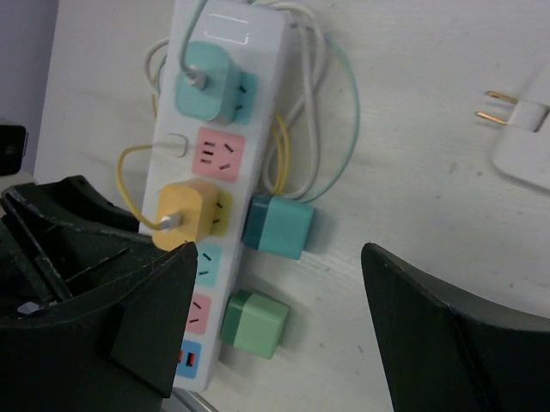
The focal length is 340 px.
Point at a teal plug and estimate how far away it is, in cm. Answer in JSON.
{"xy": [212, 103], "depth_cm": 19.1}
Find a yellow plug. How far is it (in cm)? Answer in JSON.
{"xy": [192, 197], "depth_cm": 20.2}
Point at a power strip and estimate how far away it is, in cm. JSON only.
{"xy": [224, 154], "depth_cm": 23.8}
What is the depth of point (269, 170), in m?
0.286
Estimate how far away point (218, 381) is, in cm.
32.3
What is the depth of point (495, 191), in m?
0.201
